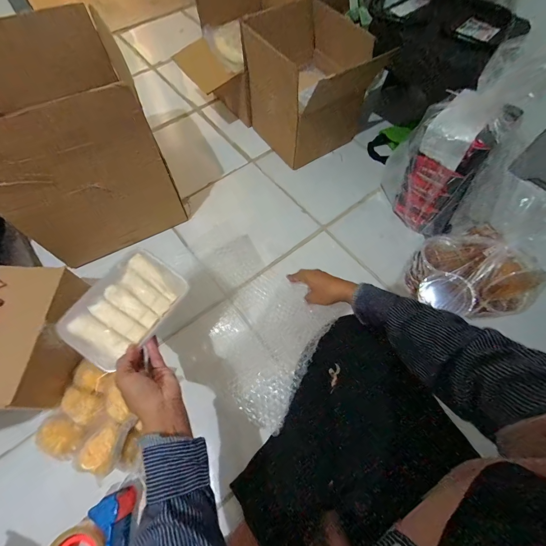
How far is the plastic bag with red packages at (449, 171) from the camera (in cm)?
59.9
